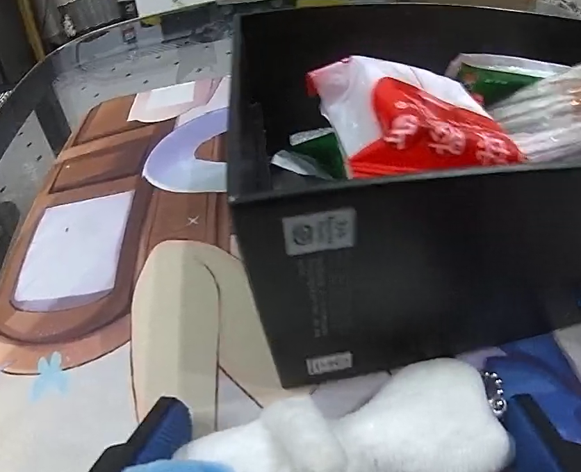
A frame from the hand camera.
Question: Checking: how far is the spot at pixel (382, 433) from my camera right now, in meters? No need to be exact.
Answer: 0.09 meters, roughly.

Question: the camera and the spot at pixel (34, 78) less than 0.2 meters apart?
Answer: Nope.

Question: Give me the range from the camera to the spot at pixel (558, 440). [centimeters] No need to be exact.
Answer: Somewhere near 7 centimeters.

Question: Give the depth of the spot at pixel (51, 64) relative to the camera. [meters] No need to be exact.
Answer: I'd estimate 0.44 meters.

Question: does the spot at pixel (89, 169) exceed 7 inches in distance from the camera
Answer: Yep.

